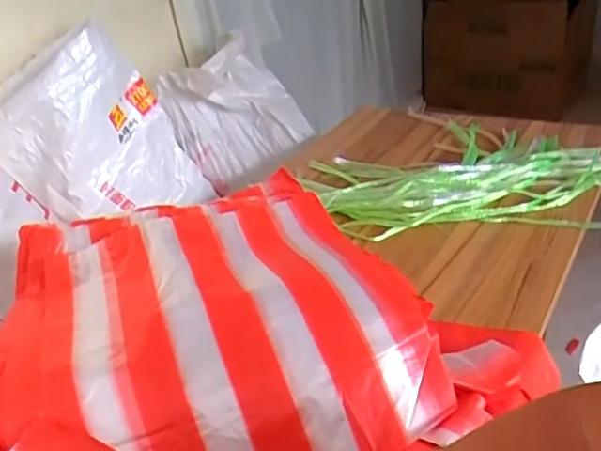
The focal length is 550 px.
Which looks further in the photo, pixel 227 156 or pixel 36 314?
pixel 227 156

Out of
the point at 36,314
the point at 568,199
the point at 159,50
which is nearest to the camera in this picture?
the point at 36,314

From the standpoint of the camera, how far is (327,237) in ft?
1.878

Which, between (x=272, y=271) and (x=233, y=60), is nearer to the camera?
(x=272, y=271)

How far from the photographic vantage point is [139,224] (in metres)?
0.573

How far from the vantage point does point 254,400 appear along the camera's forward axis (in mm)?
437

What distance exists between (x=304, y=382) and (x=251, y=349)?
0.051m

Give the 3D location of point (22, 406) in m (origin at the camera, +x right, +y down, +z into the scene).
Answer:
(-0.214, 0.139, 0.425)

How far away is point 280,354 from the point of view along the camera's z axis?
45.3 centimetres

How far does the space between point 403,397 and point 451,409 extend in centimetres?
4.1

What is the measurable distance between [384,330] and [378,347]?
0.053 ft

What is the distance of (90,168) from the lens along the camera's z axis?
3.025 ft

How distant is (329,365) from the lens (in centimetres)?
45.0

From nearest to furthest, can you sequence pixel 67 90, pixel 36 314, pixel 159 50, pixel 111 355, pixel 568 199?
pixel 111 355
pixel 36 314
pixel 568 199
pixel 67 90
pixel 159 50

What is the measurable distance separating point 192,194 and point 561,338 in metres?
0.751

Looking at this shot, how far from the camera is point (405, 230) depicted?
2.381ft

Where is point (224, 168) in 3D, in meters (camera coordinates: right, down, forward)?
(-0.153, -0.115, 1.121)

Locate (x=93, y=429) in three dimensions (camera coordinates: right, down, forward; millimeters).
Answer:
(-159, 156, 423)

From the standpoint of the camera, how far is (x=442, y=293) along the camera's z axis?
2.031 ft

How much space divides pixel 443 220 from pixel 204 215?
12.60 inches

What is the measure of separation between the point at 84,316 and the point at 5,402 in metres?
0.092

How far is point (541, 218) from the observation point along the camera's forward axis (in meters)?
0.709

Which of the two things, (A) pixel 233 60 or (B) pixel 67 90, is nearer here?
(B) pixel 67 90
